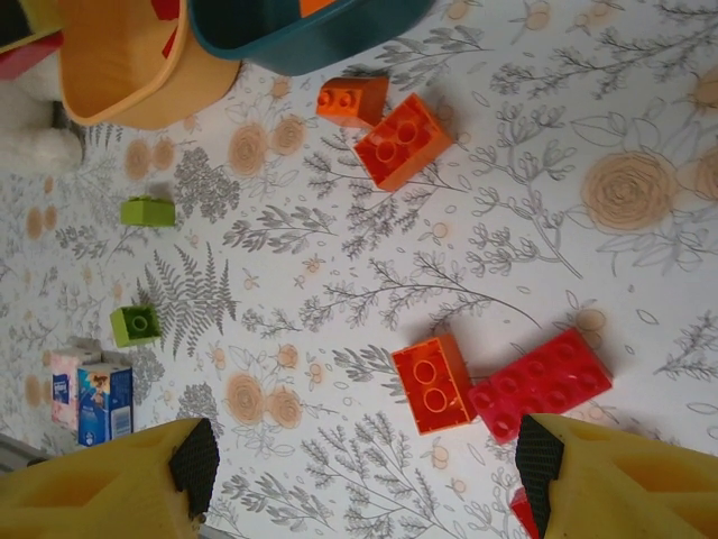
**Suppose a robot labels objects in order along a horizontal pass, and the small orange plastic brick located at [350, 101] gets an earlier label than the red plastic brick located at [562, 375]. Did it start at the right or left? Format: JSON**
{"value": "left"}

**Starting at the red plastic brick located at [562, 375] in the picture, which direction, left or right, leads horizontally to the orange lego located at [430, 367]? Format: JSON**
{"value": "left"}

